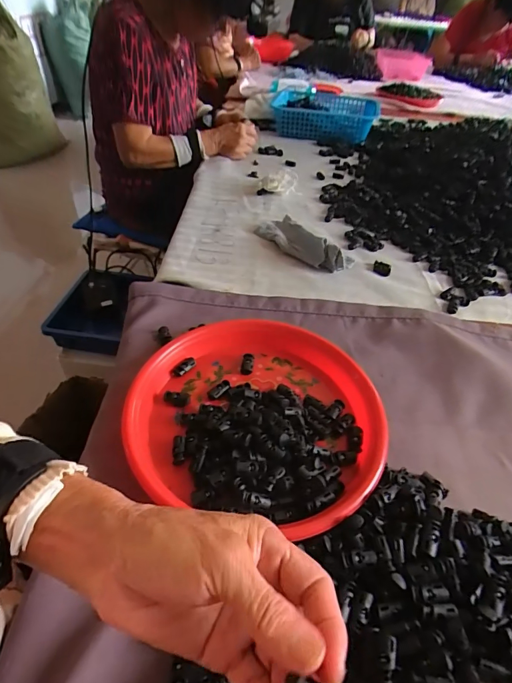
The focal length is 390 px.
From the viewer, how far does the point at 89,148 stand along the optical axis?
106.1 centimetres

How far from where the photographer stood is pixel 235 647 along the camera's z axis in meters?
0.191

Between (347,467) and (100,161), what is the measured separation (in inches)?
40.83

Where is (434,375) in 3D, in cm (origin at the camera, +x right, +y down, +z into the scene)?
(21.5, 4.1, 47.3)

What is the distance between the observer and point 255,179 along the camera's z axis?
2.906 feet

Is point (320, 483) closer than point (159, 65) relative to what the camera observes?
Yes

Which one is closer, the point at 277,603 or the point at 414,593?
the point at 277,603

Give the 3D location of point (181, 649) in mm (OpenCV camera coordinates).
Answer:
(-37, 151, 191)

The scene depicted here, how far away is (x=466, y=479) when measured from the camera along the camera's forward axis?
0.388m

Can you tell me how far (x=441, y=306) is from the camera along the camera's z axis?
23.10 inches

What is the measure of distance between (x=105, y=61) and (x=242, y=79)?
93.3 cm

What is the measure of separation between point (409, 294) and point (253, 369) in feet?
0.971

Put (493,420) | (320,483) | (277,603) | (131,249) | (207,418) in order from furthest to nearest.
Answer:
(131,249), (493,420), (207,418), (320,483), (277,603)

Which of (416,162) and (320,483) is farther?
(416,162)

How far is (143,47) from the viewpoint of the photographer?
0.796m

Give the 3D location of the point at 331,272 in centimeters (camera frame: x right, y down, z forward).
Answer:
(12.1, -11.1, 63.2)

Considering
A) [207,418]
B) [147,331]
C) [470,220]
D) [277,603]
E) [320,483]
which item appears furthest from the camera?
[470,220]

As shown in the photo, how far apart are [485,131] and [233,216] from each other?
0.573 m

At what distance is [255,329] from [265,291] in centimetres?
10.9

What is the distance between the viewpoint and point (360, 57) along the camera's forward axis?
6.130 ft

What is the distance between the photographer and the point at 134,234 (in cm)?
111.4

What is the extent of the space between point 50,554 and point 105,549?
4.0 centimetres

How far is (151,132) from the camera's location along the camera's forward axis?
91.5 cm
